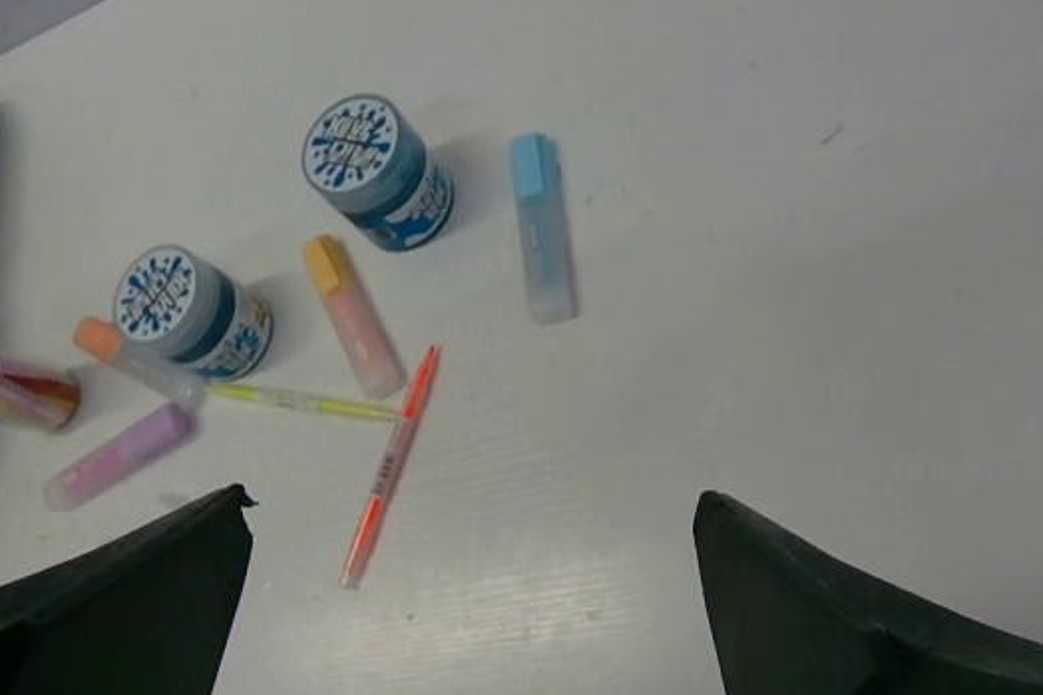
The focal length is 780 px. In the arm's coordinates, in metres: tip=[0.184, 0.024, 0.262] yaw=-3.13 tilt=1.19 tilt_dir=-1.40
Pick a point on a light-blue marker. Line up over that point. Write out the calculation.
Light-blue marker: pixel (536, 176)
Going straight down, the gripper lands at: (681, 591)
Gap right in the picture ≈ -0.064 m
Gap up in the picture ≈ 0.230 m
Picture right, in the arm's axes = (cos(yaw), sin(yaw)) = (cos(-3.13), sin(-3.13)) = (-1.000, -0.012)
Picture up, in the arm's axes = (-sin(yaw), cos(yaw)) = (0.012, -1.000)
Move = gap right × picture right + gap up × picture up = -0.064 × (-1.000, -0.012) + 0.230 × (0.012, -1.000) = (0.067, -0.229) m
Target = tip + move = (0.184, 0.024) + (0.067, -0.229) = (0.251, -0.205) m
Distance to move = √(0.067² + (-0.229)²) = 0.239 m
Lined up already (within 0.02 m)? 0.239 ≥ 0.02, so no
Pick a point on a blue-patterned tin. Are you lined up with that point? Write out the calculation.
Blue-patterned tin: pixel (365, 158)
Going straight down, the gripper lands at: (681, 591)
Gap right in the picture ≈ -0.142 m
Gap up in the picture ≈ 0.225 m
Picture right, in the arm's axes = (cos(yaw), sin(yaw)) = (cos(-3.13), sin(-3.13)) = (-1.000, -0.012)
Picture up, in the arm's axes = (-sin(yaw), cos(yaw)) = (0.012, -1.000)
Move = gap right × picture right + gap up × picture up = -0.142 × (-1.000, -0.012) + 0.225 × (0.012, -1.000) = (0.145, -0.223) m
Target = tip + move = (0.184, 0.024) + (0.145, -0.223) = (0.329, -0.199) m
Distance to move = √(0.145² + (-0.223)²) = 0.266 m
Lined up (within 0.02 m)? 0.266 ≥ 0.02, so no
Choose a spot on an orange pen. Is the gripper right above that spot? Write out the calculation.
Orange pen: pixel (399, 445)
Going straight down, the gripper lands at: (681, 591)
Gap right in the picture ≈ -0.151 m
Gap up in the picture ≈ 0.083 m
Picture right, in the arm's axes = (cos(yaw), sin(yaw)) = (cos(-3.13), sin(-3.13)) = (-1.000, -0.012)
Picture up, in the arm's axes = (-sin(yaw), cos(yaw)) = (0.012, -1.000)
Move = gap right × picture right + gap up × picture up = -0.151 × (-1.000, -0.012) + 0.083 × (0.012, -1.000) = (0.152, -0.081) m
Target = tip + move = (0.184, 0.024) + (0.152, -0.081) = (0.336, -0.057) m
Distance to move = √(0.152² + (-0.081)²) = 0.172 m
Lined up (within 0.02 m)? 0.172 ≥ 0.02, so no
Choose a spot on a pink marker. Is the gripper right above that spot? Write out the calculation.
Pink marker: pixel (166, 427)
Going straight down, the gripper lands at: (681, 591)
Gap right in the picture ≈ -0.308 m
Gap up in the picture ≈ 0.104 m
Picture right, in the arm's axes = (cos(yaw), sin(yaw)) = (cos(-3.13), sin(-3.13)) = (-1.000, -0.012)
Picture up, in the arm's axes = (-sin(yaw), cos(yaw)) = (0.012, -1.000)
Move = gap right × picture right + gap up × picture up = -0.308 × (-1.000, -0.012) + 0.104 × (0.012, -1.000) = (0.309, -0.100) m
Target = tip + move = (0.184, 0.024) + (0.309, -0.100) = (0.493, -0.076) m
Distance to move = √(0.309² + (-0.100)²) = 0.325 m
Lined up (within 0.02 m)? 0.325 ≥ 0.02, so no
